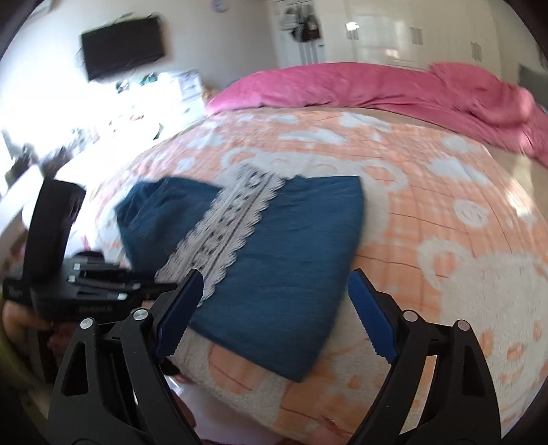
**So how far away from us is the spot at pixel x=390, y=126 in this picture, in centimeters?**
~44.3 cm

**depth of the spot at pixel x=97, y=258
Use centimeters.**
~26.9 cm

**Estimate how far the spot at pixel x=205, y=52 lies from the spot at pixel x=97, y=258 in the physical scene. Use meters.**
~2.438 m

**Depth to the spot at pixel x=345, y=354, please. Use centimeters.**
~12.5 cm

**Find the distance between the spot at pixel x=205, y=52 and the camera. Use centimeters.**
~171.7 cm

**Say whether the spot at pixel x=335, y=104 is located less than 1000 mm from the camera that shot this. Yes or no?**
yes

